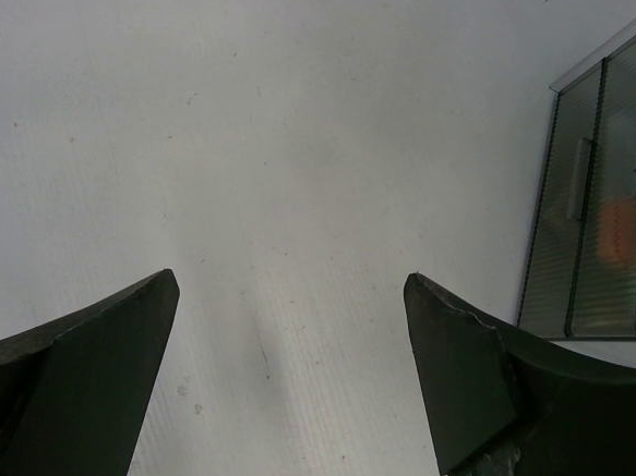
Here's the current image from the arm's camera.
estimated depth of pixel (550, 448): 64 mm
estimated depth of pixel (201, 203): 303 mm
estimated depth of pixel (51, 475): 80 mm
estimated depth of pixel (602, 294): 263 mm
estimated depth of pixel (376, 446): 288 mm
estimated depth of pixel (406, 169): 348 mm
